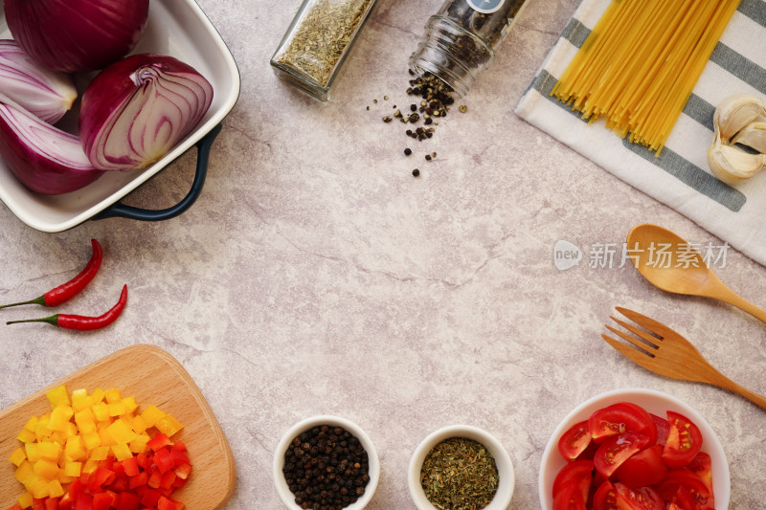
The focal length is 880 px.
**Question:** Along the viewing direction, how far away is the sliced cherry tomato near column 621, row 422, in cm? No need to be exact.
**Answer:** That's 51 centimeters.

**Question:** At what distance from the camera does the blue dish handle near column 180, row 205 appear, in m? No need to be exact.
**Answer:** I'd estimate 0.52 meters.

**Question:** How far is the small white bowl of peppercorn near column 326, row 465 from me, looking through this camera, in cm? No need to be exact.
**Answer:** The depth is 52 centimeters.

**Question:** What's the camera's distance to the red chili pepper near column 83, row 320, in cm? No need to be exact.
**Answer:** Looks like 55 centimeters.

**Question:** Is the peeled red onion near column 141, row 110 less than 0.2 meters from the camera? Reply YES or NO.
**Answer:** NO

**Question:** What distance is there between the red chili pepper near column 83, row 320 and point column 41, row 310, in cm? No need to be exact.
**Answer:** It comes to 3 centimeters.

